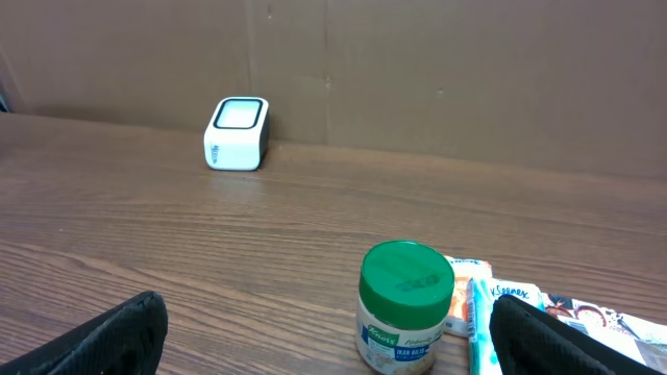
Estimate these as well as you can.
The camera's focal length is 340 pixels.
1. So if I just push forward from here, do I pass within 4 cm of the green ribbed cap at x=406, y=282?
No.
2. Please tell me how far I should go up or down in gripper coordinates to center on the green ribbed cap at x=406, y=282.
Down 8.2 cm.
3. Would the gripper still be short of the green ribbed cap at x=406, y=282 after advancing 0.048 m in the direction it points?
Yes.
